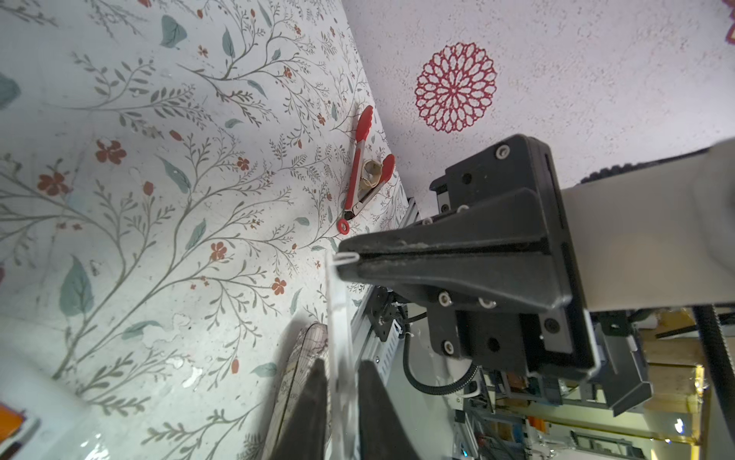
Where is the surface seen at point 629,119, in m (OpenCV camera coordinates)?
(0.539, -0.191, 0.486)

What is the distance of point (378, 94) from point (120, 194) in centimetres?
60.5

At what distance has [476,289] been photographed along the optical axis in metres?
0.094

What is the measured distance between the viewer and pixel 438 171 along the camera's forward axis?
2.222 ft

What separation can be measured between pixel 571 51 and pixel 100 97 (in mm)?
701

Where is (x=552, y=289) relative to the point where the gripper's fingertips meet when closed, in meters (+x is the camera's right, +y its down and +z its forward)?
(0.078, -0.029, 0.002)

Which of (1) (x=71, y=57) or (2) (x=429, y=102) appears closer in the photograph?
(1) (x=71, y=57)

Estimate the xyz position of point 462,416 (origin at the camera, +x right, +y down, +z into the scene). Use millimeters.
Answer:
(315, 474, 690)

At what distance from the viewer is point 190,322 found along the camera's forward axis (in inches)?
7.70

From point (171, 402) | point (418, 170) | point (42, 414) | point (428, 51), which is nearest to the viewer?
point (42, 414)

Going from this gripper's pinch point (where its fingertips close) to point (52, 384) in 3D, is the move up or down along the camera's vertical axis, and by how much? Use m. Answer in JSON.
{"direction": "down", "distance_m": 0.021}

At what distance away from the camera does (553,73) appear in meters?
0.504

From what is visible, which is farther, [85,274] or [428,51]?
[428,51]

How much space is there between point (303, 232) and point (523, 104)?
54.6cm

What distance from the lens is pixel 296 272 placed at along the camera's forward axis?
29.7cm

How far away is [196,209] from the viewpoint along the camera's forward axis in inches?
8.43

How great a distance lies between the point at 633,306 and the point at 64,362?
0.273m

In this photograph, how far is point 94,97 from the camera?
0.560ft

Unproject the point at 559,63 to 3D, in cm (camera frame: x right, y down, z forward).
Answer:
(41.3, -29.5, 49.4)

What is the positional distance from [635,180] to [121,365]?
0.891 feet

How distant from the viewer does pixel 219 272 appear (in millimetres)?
221

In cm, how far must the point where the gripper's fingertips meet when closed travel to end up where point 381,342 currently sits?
35.5

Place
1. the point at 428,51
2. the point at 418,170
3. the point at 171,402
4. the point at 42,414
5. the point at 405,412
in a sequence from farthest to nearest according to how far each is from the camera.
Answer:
1. the point at 418,170
2. the point at 428,51
3. the point at 405,412
4. the point at 171,402
5. the point at 42,414

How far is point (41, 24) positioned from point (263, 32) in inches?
8.59

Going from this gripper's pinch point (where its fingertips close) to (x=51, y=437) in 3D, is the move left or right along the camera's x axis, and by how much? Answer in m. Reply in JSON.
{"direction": "left", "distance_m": 0.135}

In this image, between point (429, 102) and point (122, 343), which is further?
point (429, 102)

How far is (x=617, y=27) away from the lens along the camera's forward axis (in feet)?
1.461
